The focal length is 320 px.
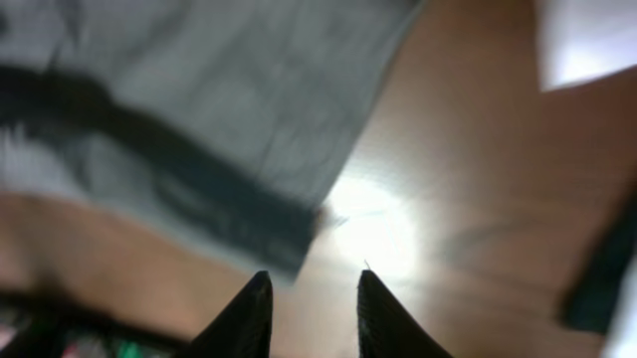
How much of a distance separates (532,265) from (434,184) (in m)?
0.087

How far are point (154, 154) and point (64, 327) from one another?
12.71 inches

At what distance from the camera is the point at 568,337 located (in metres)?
0.228

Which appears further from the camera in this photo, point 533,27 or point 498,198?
point 498,198

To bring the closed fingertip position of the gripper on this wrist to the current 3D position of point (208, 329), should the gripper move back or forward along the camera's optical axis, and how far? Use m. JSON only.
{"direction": "back", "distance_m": 0.034}

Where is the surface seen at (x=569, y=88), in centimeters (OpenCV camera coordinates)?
(13.7, -4.8, 17.2)

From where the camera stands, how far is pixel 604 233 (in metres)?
0.194

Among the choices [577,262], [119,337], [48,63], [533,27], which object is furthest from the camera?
[119,337]

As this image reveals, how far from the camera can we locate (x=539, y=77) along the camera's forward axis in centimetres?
17.4

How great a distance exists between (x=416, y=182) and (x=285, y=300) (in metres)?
0.170

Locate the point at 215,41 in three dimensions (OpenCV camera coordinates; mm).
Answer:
(-70, -95, 223)

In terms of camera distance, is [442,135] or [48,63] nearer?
[442,135]

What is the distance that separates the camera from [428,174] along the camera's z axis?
0.214m

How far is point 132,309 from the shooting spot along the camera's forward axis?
391mm

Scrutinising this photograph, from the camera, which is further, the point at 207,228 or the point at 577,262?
the point at 207,228

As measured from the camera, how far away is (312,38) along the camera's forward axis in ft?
0.664

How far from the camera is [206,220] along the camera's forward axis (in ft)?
0.945

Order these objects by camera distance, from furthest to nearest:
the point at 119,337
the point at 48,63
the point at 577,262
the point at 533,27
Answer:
the point at 119,337, the point at 48,63, the point at 577,262, the point at 533,27

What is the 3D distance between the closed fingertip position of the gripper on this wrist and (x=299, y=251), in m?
0.180

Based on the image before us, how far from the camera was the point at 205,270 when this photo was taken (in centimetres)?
32.1

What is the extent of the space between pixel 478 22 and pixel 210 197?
23.1 cm

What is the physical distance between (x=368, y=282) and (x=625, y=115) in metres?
0.183

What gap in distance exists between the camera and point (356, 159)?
22.5 centimetres

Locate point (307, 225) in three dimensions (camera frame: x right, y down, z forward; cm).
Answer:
(-0.7, 3.8, 26.1)

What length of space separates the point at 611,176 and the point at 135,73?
12.97 inches

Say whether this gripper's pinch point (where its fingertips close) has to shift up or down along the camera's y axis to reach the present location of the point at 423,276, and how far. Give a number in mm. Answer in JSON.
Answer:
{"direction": "down", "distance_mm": 41}

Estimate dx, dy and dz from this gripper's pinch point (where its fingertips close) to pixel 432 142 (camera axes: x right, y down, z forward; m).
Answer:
(0.074, -0.057, 0.110)
